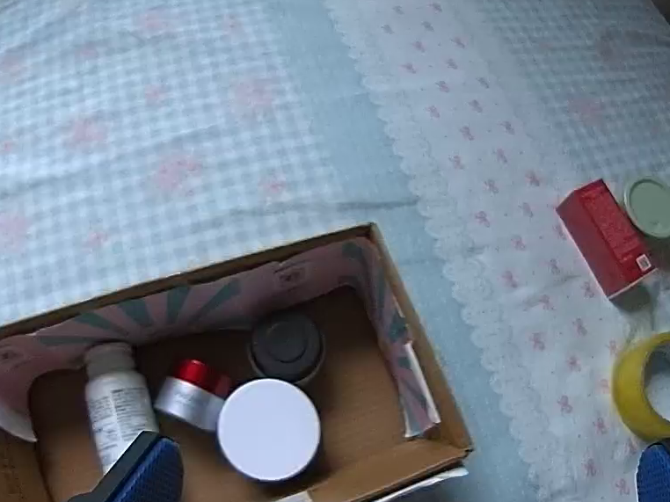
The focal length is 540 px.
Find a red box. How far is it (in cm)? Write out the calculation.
Pixel: (610, 244)
Edges: (577, 188), (635, 285)
Size in pixels = √((635 - 577)² + (285 - 188)²) = 113 px
Actual size ≈ 10.4 cm
Distance = focal length · actual size / size in pixels = 540 · 10.4 / 113 = 49.7 cm
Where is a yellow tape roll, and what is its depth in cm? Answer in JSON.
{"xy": [664, 375], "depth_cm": 47.8}
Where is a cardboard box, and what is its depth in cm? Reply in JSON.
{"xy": [395, 435], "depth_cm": 40.8}
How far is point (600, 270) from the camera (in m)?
0.490
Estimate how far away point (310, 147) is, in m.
0.478
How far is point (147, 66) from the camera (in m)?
0.474
